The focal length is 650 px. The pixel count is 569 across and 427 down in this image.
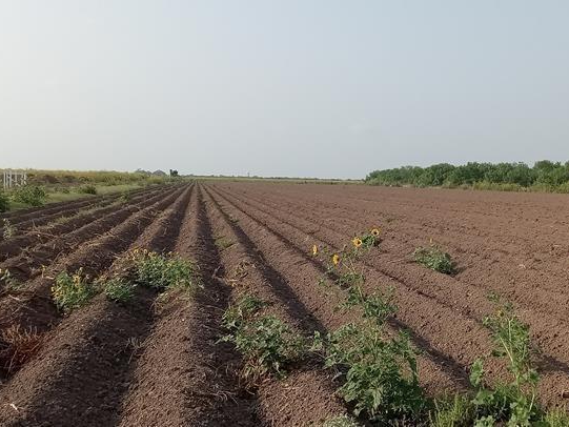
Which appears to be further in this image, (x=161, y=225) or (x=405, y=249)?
(x=161, y=225)

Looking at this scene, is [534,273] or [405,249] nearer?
[534,273]

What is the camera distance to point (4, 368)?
5.58m

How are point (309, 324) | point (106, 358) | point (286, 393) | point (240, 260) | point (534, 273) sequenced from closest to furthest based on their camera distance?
point (286, 393)
point (106, 358)
point (309, 324)
point (534, 273)
point (240, 260)

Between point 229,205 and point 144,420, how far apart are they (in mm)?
25293

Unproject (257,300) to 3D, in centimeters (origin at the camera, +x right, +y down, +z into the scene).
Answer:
(-28, 93, 703)

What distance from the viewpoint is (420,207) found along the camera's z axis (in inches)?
998

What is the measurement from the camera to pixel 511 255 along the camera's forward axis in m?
10.2

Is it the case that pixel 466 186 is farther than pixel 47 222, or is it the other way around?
pixel 466 186

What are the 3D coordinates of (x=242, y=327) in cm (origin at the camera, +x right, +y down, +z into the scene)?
(-35, 98, 564)

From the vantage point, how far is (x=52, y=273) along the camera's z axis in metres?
8.77

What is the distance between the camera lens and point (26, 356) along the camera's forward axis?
576 centimetres

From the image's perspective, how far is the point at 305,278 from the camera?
926 cm

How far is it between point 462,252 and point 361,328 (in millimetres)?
6459

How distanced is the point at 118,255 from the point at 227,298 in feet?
12.1

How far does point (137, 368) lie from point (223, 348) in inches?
29.2

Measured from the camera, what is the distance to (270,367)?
5.07m

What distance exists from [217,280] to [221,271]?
843mm

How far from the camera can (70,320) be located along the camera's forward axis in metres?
6.79

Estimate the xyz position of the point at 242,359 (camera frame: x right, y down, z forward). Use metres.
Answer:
(-0.34, 1.22, 5.51)

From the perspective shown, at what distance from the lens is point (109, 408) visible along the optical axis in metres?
4.65

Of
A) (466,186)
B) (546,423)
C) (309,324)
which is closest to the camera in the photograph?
(546,423)

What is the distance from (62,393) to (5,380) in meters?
0.84
